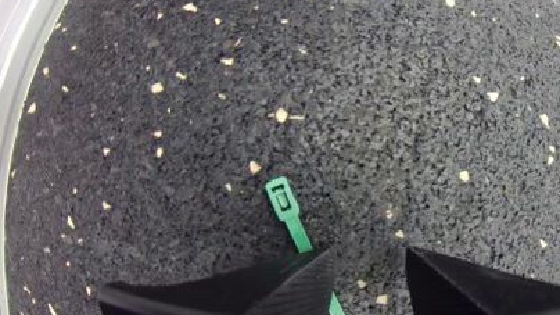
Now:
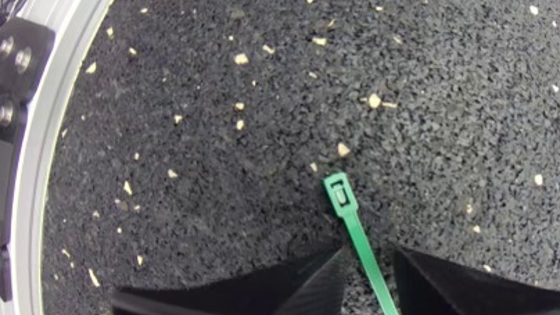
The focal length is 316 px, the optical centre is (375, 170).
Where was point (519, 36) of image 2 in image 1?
[433, 31]
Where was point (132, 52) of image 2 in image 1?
[65, 89]
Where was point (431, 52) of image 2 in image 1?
[338, 58]
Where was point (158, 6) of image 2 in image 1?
[85, 42]
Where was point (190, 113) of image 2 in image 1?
[116, 145]
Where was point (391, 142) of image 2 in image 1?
[301, 154]
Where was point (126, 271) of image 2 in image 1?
[79, 302]
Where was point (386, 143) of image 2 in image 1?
[295, 156]
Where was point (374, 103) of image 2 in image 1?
[282, 117]
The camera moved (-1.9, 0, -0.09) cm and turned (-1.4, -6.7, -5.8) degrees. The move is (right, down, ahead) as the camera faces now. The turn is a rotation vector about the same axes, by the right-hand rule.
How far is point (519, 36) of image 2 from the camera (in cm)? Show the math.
Same point in image 1: (433, 31)
Lens distortion: too large to triangulate
Depth by eye ~ 12.5 cm
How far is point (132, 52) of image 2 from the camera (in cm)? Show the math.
Same point in image 1: (65, 89)
Lens distortion: too large to triangulate
Depth by eye ~ 11.0 cm
